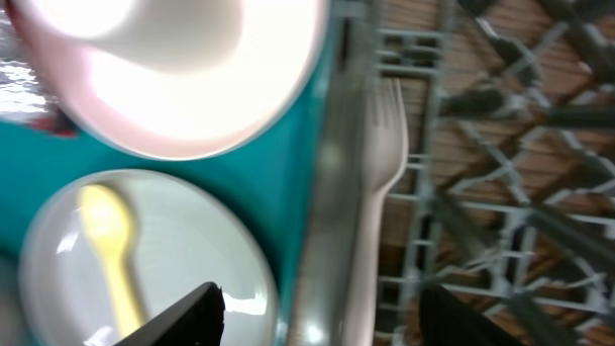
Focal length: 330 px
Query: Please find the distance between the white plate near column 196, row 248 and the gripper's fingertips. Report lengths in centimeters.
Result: About 16.6 centimeters.
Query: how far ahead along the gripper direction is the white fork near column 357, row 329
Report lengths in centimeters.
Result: About 6.1 centimeters.
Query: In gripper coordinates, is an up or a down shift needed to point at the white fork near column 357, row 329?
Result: Down.
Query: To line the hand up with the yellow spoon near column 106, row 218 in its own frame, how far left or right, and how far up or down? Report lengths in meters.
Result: 0.152 meters to the left and 0.049 meters down.
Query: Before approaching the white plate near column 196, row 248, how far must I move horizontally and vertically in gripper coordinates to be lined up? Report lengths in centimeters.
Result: 8.9 centimeters to the left and 7.0 centimeters down.
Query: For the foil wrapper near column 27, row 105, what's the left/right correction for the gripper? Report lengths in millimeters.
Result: 184 millimeters to the left.
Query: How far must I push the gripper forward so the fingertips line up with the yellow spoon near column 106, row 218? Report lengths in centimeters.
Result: About 12.6 centimeters.
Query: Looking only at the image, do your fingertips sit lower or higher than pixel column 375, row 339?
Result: Higher.
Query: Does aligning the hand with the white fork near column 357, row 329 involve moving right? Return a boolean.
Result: True
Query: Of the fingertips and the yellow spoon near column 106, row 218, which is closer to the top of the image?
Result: The yellow spoon near column 106, row 218.
